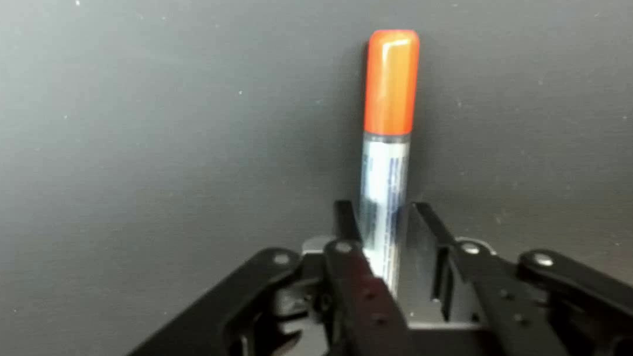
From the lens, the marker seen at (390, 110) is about 15.8 cm away.
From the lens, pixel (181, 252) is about 19.7 cm away.
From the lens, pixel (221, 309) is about 9.8 cm away.
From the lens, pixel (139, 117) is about 17.4 cm away.
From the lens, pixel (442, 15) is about 16.3 cm away.
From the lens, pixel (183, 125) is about 17.6 cm away.
